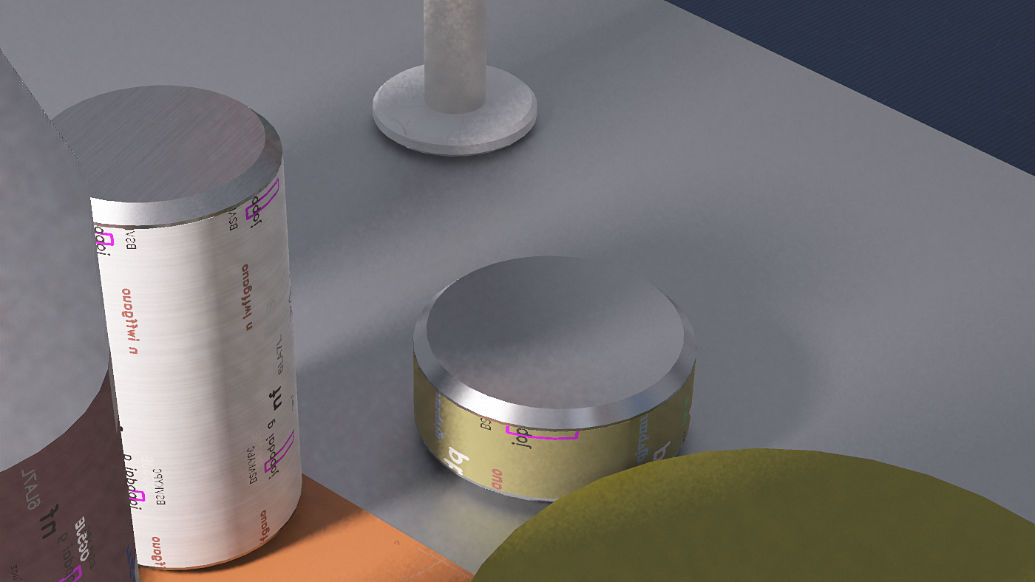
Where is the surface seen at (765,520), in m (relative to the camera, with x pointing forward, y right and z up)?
(0.543, 0.070, -0.065)

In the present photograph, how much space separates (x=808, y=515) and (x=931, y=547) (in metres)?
0.035

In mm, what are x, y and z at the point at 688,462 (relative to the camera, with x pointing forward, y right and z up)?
(556, 50, -50)

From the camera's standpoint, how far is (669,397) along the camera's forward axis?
0.555m

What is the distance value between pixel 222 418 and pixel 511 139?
0.249 metres

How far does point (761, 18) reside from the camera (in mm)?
2802

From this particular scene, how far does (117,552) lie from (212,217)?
11.2cm

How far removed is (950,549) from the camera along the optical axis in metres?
0.534

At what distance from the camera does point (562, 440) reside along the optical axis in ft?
1.787

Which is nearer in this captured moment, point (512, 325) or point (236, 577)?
point (236, 577)

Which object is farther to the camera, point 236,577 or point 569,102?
point 569,102

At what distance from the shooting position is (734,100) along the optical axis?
2.492 ft

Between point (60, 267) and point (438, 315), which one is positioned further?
point (438, 315)

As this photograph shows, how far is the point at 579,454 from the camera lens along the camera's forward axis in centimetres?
54.8

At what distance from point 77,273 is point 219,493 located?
0.606 ft

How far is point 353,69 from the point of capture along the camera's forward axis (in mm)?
774

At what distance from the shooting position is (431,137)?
717 mm
